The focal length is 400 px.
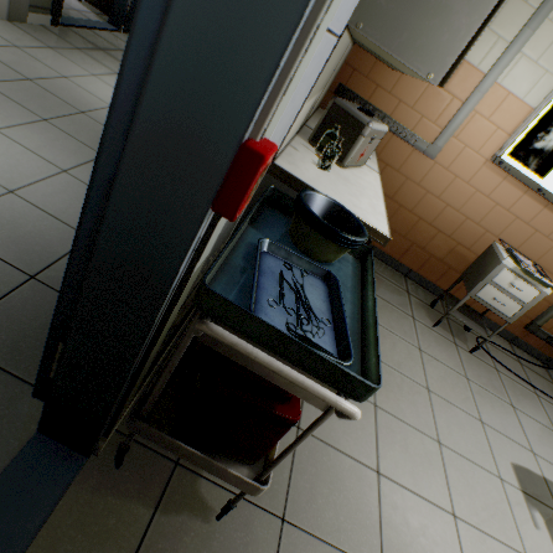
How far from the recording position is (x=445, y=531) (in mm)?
1965

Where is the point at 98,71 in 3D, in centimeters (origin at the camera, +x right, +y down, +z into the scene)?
(-197, -222, 451)

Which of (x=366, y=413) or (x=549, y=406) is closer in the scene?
(x=366, y=413)

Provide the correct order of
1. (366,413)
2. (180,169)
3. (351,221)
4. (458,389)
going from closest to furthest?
(180,169) → (351,221) → (366,413) → (458,389)

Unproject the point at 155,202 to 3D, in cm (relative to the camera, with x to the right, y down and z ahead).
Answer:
(-25, -15, 83)

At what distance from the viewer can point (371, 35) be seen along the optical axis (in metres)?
1.55

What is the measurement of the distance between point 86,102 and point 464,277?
154 inches

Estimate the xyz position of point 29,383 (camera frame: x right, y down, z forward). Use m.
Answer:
(-0.95, 0.41, 1.43)

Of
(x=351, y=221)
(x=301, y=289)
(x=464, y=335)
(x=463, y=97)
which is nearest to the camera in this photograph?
(x=301, y=289)

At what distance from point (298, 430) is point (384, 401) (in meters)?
0.84

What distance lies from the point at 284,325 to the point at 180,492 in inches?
33.2

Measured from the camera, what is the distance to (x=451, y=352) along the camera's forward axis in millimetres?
3702

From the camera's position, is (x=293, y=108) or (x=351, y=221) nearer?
(x=293, y=108)

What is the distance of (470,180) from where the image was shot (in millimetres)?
4098

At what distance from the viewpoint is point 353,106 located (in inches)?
98.0

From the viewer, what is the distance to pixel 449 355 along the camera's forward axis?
3.63 metres

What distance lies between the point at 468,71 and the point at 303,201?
3099mm

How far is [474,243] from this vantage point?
436 cm

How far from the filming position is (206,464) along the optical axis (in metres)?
1.24

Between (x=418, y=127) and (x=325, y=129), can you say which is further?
(x=418, y=127)

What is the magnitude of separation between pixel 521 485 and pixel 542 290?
1665 mm

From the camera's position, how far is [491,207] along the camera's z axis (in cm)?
418

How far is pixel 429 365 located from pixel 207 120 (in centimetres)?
306
